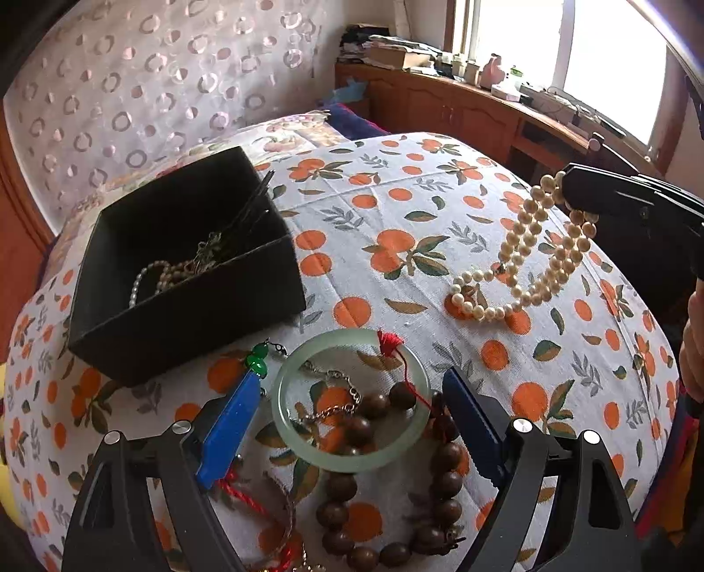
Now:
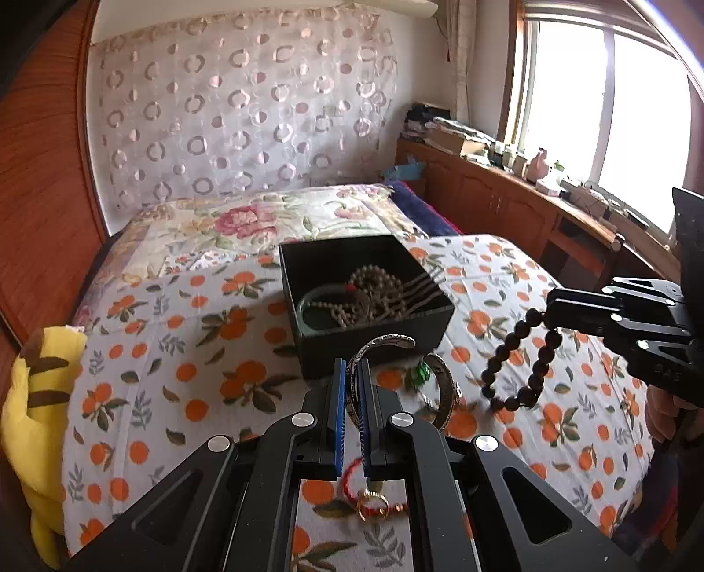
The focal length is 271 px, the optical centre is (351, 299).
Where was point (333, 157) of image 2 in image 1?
[266, 94]
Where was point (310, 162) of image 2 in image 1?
[242, 105]
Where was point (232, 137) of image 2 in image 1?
[155, 102]
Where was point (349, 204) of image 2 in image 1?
[280, 137]
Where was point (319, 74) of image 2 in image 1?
[238, 16]
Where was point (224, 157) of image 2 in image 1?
[152, 124]
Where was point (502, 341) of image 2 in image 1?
[434, 277]
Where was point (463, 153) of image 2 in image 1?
[406, 66]
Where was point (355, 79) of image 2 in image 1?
[278, 13]
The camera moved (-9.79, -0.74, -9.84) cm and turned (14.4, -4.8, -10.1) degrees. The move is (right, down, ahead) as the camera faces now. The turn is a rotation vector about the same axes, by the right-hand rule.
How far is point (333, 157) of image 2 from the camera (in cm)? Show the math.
Match in image 1: (266, 94)
Lens distortion: too large to triangulate
Estimated depth ~ 192.1 cm
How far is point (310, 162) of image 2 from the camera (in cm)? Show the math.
Match in image 1: (242, 105)
Lens distortion: too large to triangulate
Estimated depth ~ 190.3 cm
